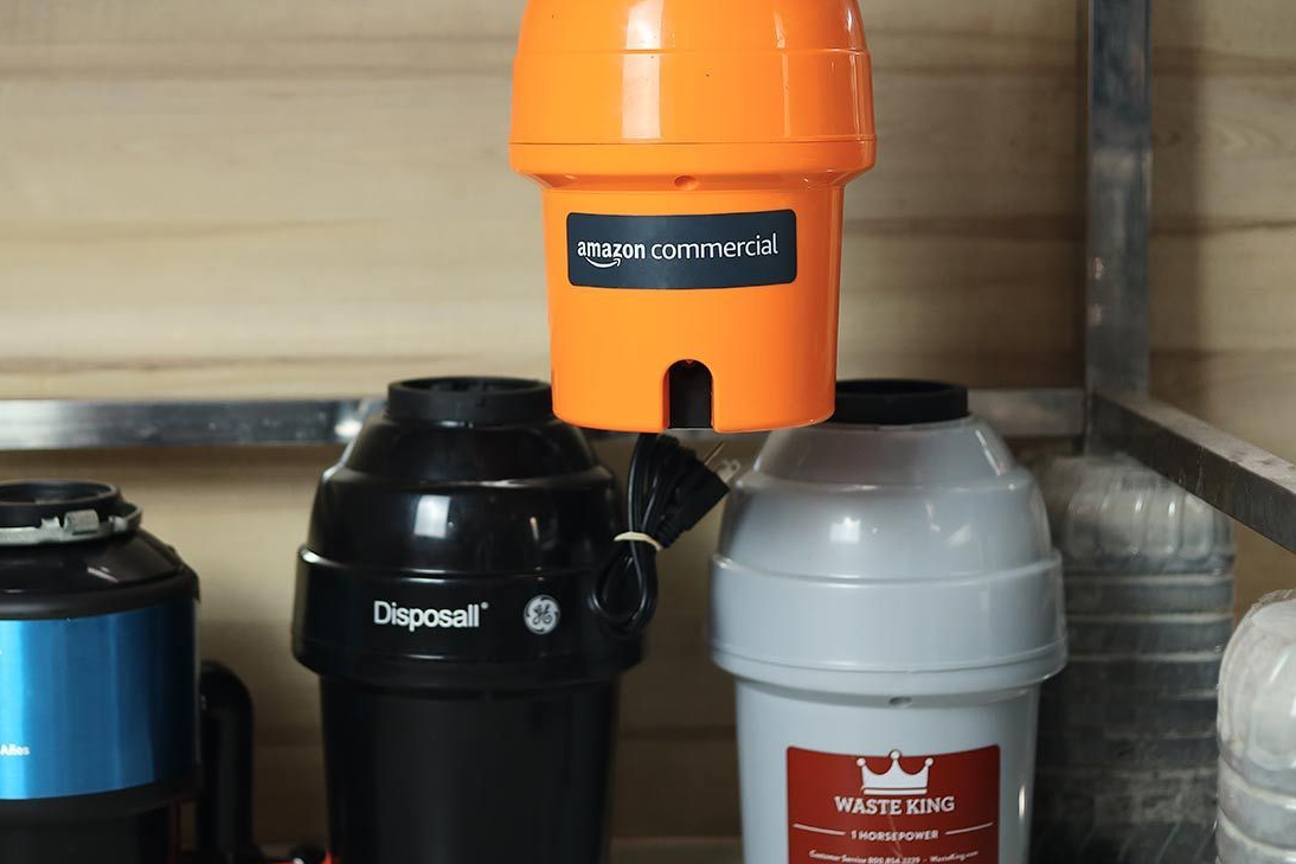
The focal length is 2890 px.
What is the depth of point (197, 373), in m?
2.221
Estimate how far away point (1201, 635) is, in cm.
200.9
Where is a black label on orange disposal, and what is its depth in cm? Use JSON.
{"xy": [681, 250], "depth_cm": 171.3}
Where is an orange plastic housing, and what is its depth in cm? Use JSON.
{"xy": [694, 145], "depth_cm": 169.0}
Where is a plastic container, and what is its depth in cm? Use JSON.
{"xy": [1133, 676], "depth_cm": 202.0}
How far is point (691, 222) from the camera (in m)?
1.708
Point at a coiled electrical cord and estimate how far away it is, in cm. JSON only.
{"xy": [652, 529], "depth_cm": 192.6}
